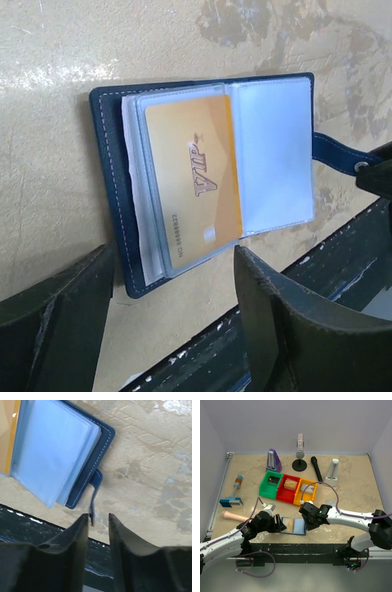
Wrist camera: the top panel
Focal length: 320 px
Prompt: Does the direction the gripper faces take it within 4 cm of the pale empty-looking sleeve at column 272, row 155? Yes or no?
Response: no

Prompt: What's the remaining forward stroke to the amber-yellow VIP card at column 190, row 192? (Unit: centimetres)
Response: About 3.7 cm.

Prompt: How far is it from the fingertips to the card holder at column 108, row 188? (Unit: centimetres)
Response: It measures 4.2 cm.

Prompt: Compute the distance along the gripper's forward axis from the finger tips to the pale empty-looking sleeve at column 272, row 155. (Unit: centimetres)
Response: Looks like 7.3 cm.

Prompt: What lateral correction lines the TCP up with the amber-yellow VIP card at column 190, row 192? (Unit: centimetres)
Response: 0.8 cm to the right, roughly.

